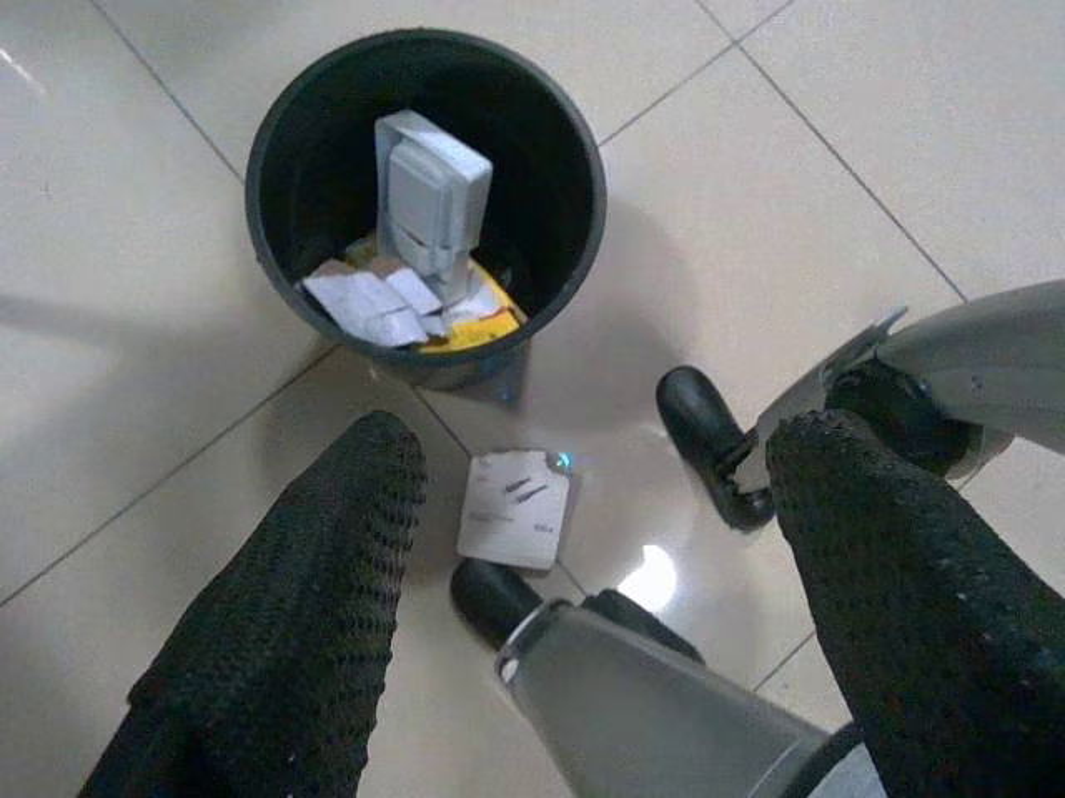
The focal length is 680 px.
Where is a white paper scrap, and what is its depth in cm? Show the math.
Pixel: (518, 507)
Opposite edges: (506, 564), (525, 451)
Span in the image = √((525 - 506)² + (564 - 451)²) = 115 px
Physical span ≈ 11.2 cm
Depth = focal length × physical span / span in the image = 680 × 11.2 / 115 = 66.2 cm
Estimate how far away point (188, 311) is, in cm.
66.1
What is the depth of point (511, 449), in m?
0.68
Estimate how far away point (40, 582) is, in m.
0.62
